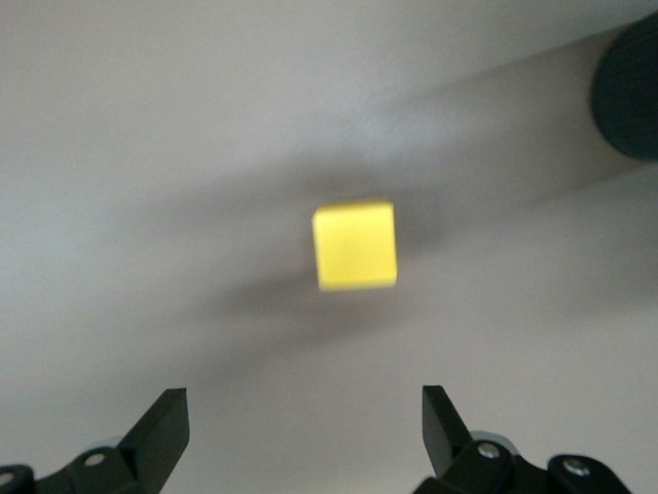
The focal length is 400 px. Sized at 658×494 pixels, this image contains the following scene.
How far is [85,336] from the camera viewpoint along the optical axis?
32.6 cm

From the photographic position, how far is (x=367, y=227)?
0.25 meters

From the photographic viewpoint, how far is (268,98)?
0.28 metres

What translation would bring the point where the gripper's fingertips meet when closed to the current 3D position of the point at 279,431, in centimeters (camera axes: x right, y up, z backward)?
(-3.4, -9.6, -17.3)

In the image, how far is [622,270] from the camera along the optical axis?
29.9 cm

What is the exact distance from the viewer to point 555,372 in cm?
31.7

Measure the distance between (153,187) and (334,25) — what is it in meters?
0.18

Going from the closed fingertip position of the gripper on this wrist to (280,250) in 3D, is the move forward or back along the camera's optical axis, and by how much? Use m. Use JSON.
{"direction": "forward", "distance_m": 0.142}

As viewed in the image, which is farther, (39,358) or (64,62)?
(39,358)

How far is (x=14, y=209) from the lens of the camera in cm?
30.6

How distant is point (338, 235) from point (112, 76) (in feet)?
0.67

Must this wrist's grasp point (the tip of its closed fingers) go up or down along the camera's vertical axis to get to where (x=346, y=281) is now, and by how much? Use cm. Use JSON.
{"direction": "up", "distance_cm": 3.9}

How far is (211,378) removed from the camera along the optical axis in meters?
0.33

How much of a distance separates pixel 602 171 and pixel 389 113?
16.0 cm

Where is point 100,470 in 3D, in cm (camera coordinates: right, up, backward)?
(-5.8, -5.5, -9.8)

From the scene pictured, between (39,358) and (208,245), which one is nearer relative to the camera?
(208,245)

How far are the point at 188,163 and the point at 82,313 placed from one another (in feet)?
0.50

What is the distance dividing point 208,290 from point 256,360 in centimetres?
6.9

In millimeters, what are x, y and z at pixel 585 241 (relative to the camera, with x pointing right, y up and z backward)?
(190, 5, -295)

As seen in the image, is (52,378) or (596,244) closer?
(596,244)

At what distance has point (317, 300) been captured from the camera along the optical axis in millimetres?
313

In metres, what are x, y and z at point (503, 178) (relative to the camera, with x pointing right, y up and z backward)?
(0.125, 0.051, -0.289)

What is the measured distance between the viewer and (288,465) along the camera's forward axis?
343mm

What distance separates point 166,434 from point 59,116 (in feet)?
0.89

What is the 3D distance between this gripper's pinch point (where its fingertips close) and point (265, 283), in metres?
0.16
